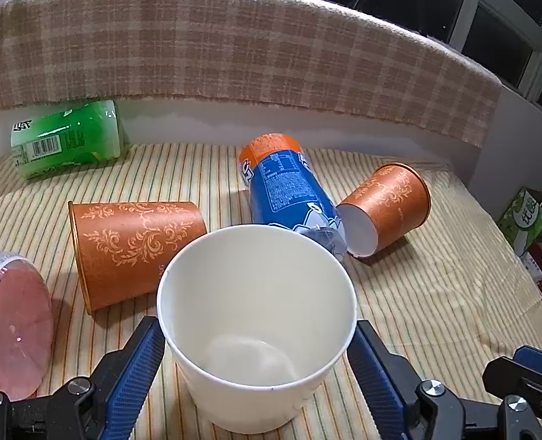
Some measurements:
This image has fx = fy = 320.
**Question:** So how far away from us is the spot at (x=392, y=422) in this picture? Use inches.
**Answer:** 2.7 in.

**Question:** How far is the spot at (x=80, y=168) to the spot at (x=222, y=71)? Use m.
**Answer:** 0.187 m.

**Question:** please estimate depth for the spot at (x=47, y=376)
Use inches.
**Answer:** 5.7 in.

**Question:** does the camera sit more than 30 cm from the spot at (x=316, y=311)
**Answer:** No.

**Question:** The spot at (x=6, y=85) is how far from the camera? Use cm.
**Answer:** 24.1 cm.

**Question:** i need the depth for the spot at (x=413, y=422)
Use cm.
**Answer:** 6.4 cm.

